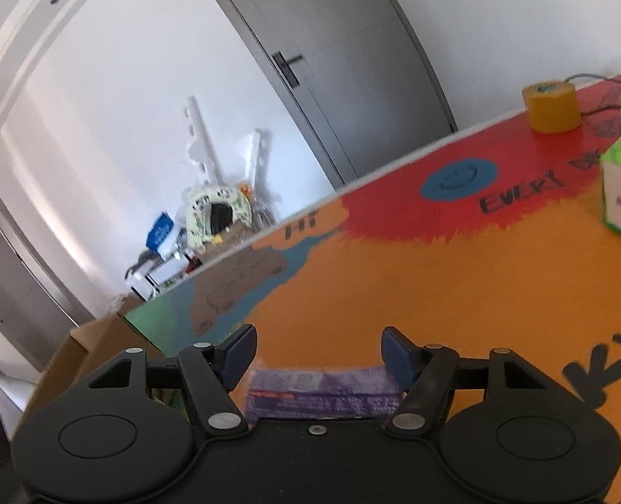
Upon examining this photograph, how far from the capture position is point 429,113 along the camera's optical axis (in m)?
1.641

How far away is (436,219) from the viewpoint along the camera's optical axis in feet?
0.921

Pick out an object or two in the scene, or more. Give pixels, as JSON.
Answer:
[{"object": "purple packet", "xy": [321, 393]}]

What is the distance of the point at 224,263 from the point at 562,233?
1.449 ft

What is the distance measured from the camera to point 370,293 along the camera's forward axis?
0.832ft

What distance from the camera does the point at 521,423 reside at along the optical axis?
0.046m

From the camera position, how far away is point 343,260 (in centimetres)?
31.1

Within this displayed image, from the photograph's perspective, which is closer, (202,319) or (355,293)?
(355,293)

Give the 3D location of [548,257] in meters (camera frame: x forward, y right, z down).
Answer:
(0.174, 0.167, 0.003)

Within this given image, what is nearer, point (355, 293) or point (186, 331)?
point (355, 293)

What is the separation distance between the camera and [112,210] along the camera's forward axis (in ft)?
6.388

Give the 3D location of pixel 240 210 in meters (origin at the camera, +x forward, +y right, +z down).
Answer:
(1.630, -0.375, -0.223)

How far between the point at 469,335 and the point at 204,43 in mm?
1889

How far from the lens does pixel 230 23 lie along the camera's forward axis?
4.464 feet

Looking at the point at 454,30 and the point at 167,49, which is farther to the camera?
the point at 167,49

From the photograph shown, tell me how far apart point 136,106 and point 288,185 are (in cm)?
112.6

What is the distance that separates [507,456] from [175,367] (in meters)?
0.091

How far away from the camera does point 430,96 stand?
158.7cm
